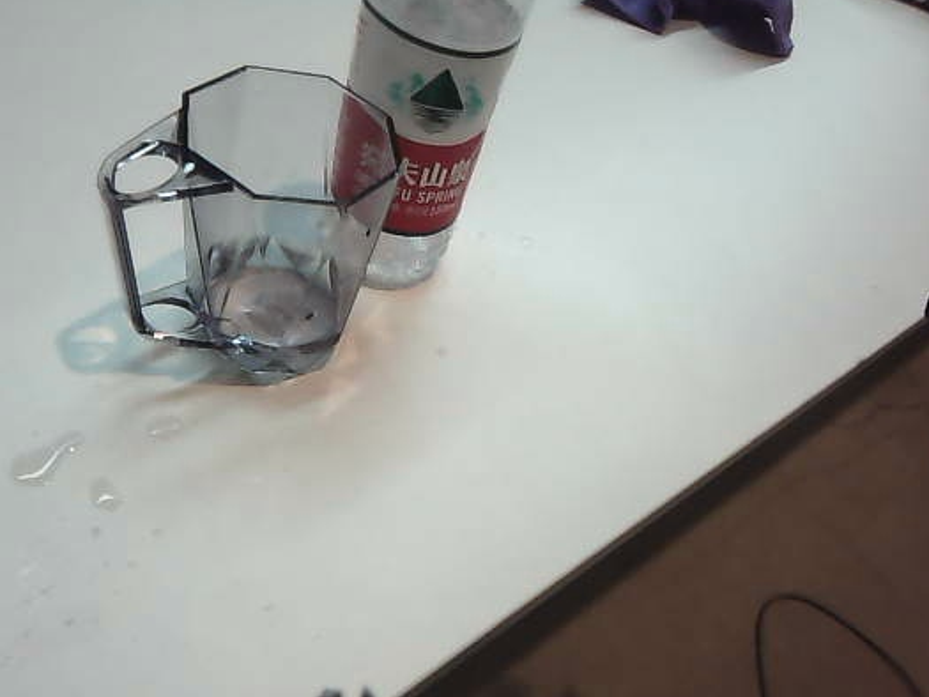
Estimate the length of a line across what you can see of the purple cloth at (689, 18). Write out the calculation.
Physical size ≈ 13.6 cm
Edges: (616, 18), (791, 18)
Apparent size = 791 - 616 = 175 px
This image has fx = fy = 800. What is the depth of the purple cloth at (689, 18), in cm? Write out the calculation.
Distance = focal length × physical size / apparent size = 800 × 13.6 / 175 = 62.2 cm
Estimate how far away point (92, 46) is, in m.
0.467
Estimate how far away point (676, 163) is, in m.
0.535
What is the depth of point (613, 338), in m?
0.419
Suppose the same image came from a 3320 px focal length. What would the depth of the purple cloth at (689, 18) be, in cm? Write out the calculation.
Distance = focal length × physical size / apparent size = 3320 × 13.6 / 175 = 258.0 cm
